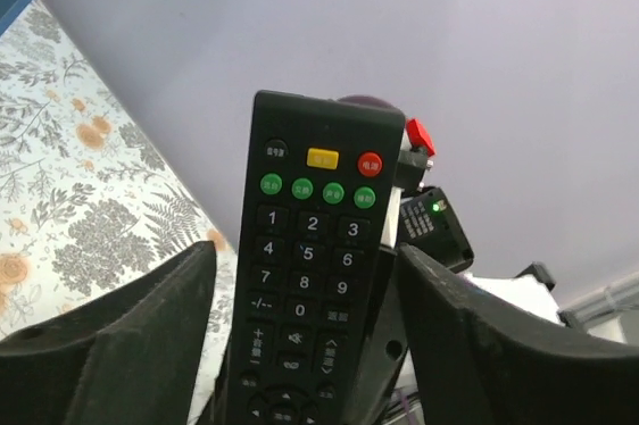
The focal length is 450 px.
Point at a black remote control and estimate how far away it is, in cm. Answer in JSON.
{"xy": [322, 156], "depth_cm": 12.6}
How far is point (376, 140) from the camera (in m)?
0.13
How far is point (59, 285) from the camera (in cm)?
43.6
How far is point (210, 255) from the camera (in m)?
0.14
